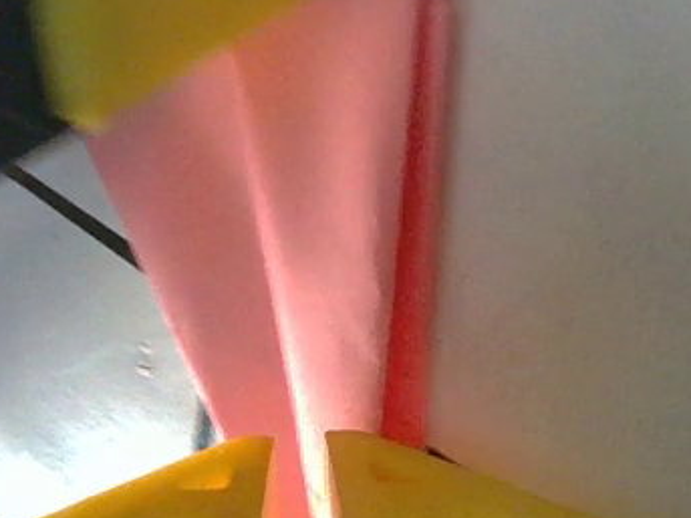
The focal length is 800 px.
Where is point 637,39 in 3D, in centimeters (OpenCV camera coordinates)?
(2.7, -2.0, 7.5)

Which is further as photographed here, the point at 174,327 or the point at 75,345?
the point at 75,345

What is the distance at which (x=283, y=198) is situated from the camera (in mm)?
110

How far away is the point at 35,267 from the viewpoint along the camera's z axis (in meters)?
0.166

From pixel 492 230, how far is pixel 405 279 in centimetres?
1.3

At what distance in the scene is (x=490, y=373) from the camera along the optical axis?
9.3cm

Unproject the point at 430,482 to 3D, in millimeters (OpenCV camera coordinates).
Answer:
(8, 21, 79)

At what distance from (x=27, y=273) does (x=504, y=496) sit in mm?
126

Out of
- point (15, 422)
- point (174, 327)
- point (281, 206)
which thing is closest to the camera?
point (281, 206)

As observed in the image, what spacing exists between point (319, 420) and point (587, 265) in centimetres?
4.6

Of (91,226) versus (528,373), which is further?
(91,226)

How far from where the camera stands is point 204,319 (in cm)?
12.8

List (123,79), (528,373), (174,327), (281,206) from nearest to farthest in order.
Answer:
(123,79) → (528,373) → (281,206) → (174,327)

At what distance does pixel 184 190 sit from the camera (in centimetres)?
12.5

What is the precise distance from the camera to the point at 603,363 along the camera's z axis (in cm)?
8.4

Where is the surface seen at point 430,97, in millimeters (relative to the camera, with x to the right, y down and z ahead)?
(10, -18, 91)

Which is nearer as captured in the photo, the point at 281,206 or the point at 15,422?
the point at 281,206

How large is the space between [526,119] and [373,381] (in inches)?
1.56

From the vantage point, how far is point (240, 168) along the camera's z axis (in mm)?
115

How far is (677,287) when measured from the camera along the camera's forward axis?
77 mm

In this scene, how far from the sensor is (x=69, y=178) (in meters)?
0.149

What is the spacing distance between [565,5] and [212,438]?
0.088 meters

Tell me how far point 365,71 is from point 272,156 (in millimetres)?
21
